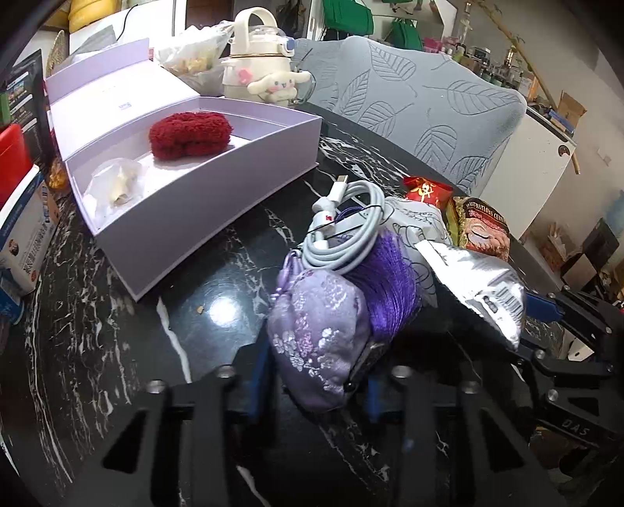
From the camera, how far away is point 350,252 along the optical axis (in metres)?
0.108

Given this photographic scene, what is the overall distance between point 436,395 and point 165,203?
160mm

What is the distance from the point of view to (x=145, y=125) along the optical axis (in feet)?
0.733

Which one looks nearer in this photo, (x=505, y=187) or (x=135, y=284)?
(x=135, y=284)

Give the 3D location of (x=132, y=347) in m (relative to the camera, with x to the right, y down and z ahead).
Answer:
(-0.107, 0.050, 0.108)

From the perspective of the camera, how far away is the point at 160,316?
0.406 ft

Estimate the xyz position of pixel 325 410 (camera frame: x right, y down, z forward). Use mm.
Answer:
(6, 62, 87)

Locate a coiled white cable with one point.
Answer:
(343, 234)

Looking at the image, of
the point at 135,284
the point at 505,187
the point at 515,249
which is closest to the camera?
the point at 135,284

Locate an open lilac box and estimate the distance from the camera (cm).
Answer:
[203,187], 13.7 cm

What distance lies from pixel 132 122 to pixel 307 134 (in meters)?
0.237

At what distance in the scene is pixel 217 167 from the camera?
138 mm

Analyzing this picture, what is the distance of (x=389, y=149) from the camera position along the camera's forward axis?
31.9 cm

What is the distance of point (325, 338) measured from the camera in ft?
0.274

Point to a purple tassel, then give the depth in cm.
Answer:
(390, 281), 10.2 cm

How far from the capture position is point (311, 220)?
0.627 feet

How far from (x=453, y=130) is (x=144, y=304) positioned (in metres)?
0.495

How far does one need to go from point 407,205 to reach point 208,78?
0.518 m

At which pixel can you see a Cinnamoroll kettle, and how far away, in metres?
[259,74], 0.225 metres

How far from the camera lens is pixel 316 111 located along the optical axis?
40.7 cm

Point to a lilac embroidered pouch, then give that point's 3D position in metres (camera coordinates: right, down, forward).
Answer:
(318, 335), at (0.003, 0.026, 0.085)

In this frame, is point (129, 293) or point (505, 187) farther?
point (505, 187)
